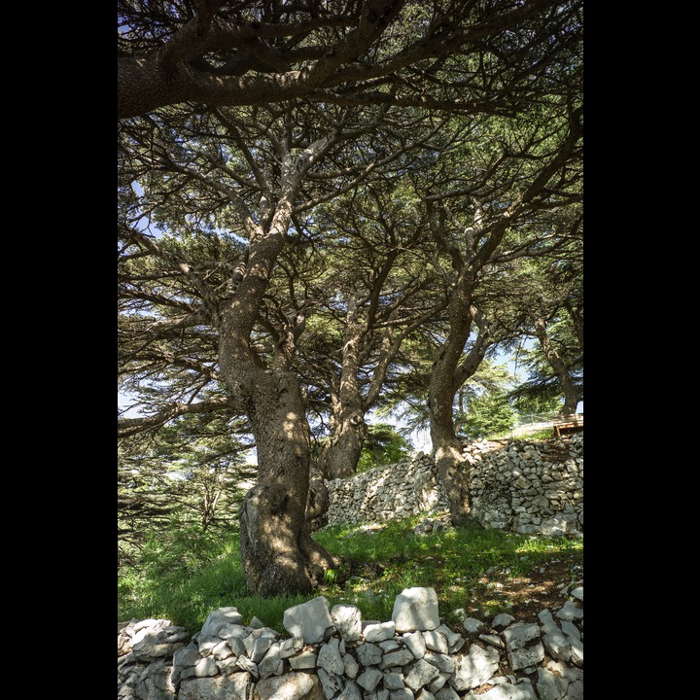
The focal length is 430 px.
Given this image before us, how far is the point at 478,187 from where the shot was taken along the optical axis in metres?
8.80

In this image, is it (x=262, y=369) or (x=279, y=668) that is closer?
(x=279, y=668)

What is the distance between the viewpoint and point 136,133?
6305 millimetres

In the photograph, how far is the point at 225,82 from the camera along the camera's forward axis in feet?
12.7

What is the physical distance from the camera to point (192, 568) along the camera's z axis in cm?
974

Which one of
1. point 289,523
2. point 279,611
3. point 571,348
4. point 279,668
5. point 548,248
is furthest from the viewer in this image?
point 571,348

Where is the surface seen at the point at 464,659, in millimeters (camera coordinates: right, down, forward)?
(951, 2577, 3561)

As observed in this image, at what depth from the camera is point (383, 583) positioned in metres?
5.22

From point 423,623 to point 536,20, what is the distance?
253 inches

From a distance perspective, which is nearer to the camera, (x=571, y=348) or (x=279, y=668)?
(x=279, y=668)

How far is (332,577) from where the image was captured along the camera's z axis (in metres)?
5.30

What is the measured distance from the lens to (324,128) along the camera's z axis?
28.3 ft

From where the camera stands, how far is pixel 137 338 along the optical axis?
937 centimetres

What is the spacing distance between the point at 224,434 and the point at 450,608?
11240 mm

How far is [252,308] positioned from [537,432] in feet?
44.9

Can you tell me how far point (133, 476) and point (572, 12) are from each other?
1486 centimetres

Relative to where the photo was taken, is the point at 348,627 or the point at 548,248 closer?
the point at 348,627

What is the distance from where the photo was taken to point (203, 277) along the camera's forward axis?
739 centimetres

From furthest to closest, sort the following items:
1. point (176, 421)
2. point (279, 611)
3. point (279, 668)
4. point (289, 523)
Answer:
point (176, 421)
point (289, 523)
point (279, 611)
point (279, 668)

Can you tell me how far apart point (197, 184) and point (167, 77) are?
639 centimetres

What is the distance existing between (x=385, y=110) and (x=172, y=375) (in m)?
9.79

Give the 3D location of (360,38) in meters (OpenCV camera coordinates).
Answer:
(0.08, -2.51, 3.45)

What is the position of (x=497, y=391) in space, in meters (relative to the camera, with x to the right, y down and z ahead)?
(6.81, 1.91, 19.77)
